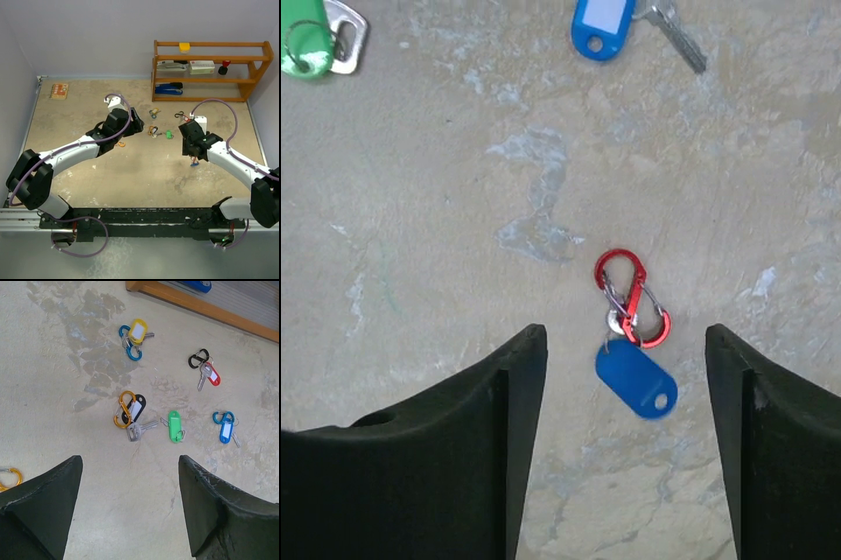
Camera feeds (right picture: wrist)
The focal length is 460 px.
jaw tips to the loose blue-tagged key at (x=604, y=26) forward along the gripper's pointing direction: 0.113 m
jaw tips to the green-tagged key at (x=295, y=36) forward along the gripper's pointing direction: 0.093 m
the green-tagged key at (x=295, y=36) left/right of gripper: left
